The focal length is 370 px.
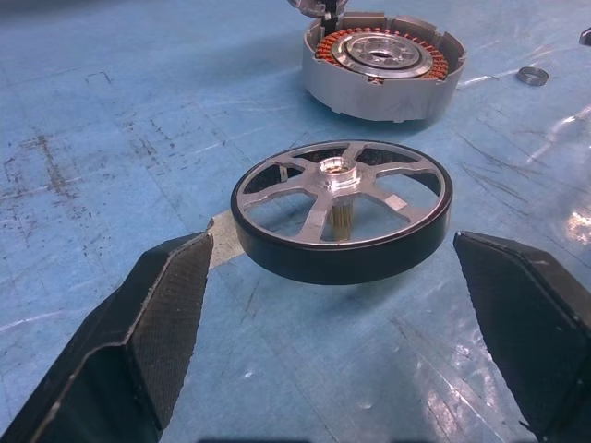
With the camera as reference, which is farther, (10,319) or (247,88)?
(247,88)

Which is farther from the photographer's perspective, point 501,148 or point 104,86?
point 104,86

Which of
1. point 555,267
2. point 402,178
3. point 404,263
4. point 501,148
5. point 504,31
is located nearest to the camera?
point 555,267

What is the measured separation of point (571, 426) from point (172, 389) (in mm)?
75

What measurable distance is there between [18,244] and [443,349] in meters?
0.18

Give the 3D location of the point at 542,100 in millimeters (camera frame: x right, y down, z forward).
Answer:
(166, -83, 244)

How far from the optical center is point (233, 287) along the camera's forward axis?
0.14 meters

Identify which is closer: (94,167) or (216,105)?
(94,167)

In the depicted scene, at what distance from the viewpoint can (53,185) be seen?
0.18m

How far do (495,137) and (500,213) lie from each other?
0.211ft

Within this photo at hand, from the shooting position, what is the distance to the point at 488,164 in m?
0.20

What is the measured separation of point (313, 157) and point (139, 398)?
0.419 ft

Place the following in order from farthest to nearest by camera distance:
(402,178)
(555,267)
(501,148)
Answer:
(501,148) > (402,178) > (555,267)

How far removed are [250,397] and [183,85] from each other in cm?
20.0

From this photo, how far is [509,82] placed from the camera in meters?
0.26

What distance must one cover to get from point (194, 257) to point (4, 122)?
0.20m

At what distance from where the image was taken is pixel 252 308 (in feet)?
0.44

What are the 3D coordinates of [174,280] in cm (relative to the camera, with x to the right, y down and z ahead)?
(-2.6, 1.2, 7.7)

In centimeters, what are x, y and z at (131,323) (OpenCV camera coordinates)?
(-2.8, 1.7, 6.2)

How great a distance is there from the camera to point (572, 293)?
6.6cm

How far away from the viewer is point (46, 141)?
199 millimetres

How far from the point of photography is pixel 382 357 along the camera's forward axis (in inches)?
4.89

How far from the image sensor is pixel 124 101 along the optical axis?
0.23 meters
